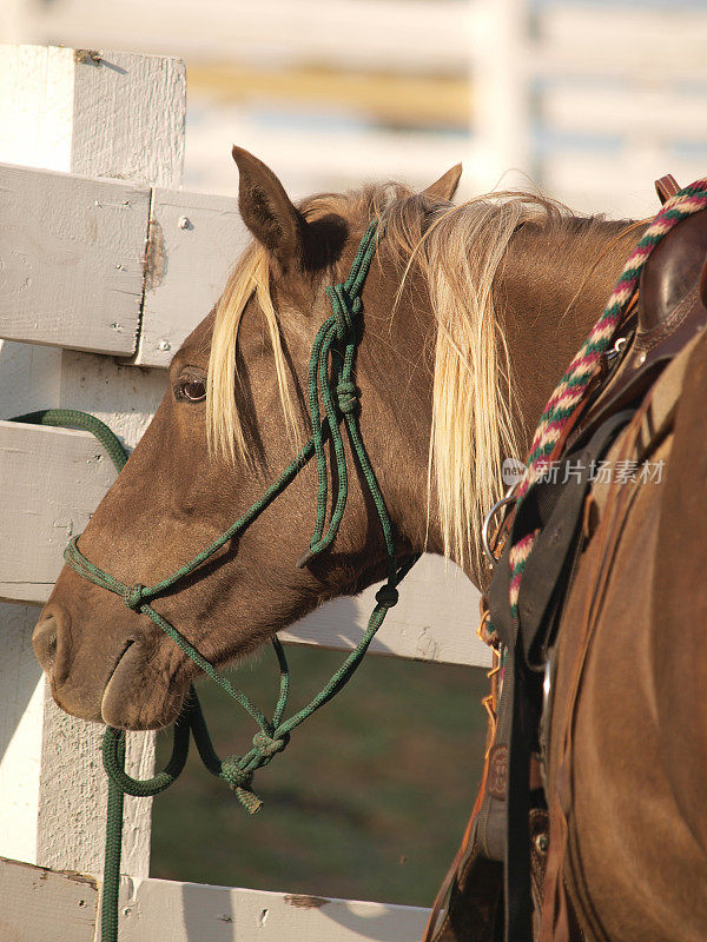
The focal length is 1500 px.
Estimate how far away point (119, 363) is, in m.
1.923
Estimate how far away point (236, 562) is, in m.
1.684
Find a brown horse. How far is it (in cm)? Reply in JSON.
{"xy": [252, 413], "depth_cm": 165.7}
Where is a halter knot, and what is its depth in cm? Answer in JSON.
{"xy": [343, 310], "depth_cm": 161.8}
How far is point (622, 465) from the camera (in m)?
1.350
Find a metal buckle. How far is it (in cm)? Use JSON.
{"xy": [488, 523], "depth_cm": 149.9}
